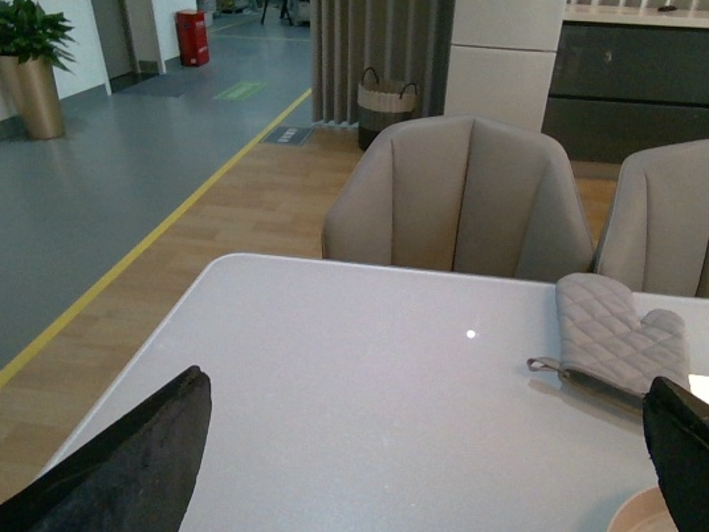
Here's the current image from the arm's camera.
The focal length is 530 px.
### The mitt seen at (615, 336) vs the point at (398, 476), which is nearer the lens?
The point at (398, 476) is closest.

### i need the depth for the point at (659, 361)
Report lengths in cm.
About 56.7 centimeters from the camera.

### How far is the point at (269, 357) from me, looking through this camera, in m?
Its depth is about 0.637 meters.

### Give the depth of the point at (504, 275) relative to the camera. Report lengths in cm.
That's 91.9 centimeters.

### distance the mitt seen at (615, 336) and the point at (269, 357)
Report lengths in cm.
approx 41.3 centimeters

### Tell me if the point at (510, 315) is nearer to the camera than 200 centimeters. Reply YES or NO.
YES.

